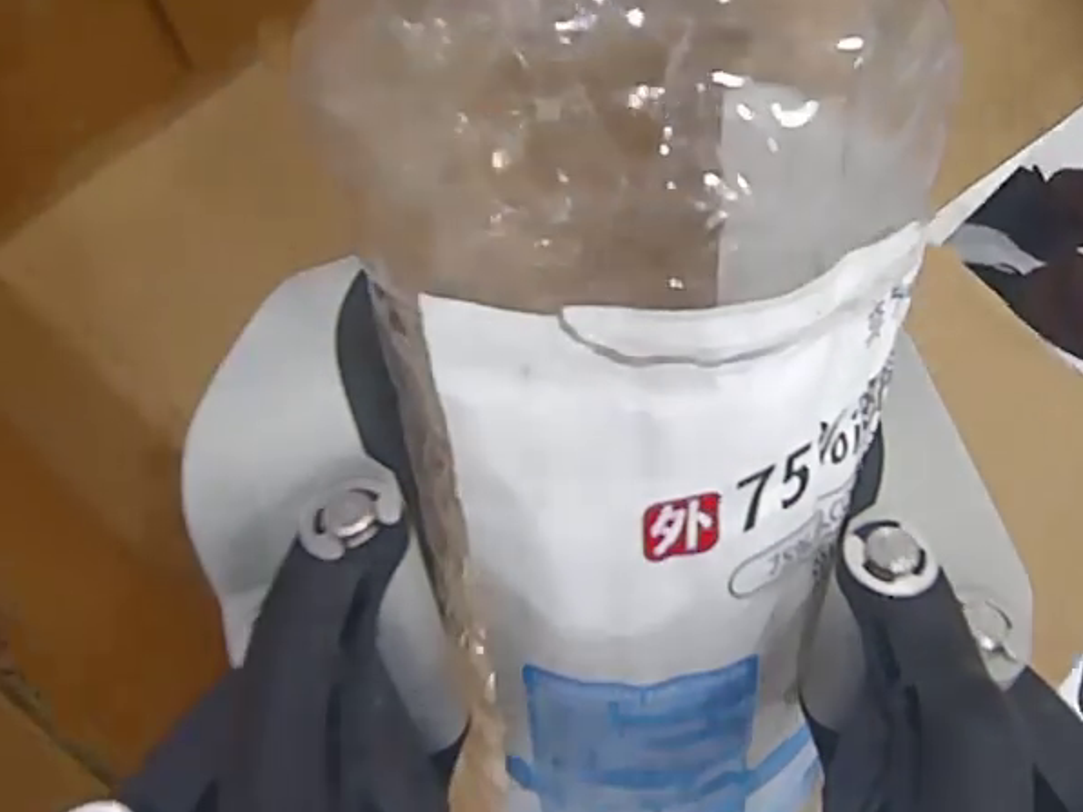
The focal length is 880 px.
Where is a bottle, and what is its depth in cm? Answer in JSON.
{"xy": [629, 71], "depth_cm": 6.4}
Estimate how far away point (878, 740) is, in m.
0.08
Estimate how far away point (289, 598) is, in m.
0.08
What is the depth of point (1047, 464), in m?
0.28
